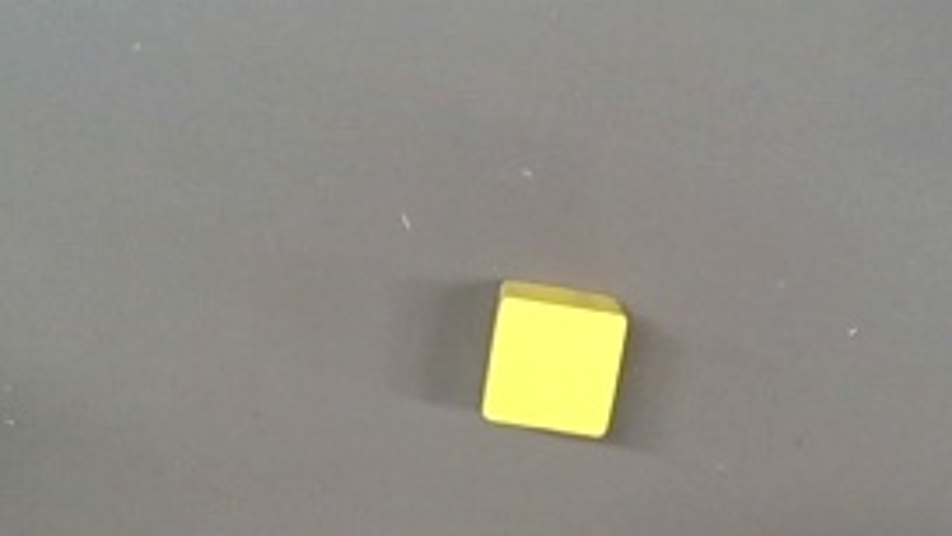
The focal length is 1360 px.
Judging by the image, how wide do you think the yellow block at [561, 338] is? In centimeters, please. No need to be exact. 5
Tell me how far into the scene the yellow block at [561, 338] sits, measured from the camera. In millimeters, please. 528
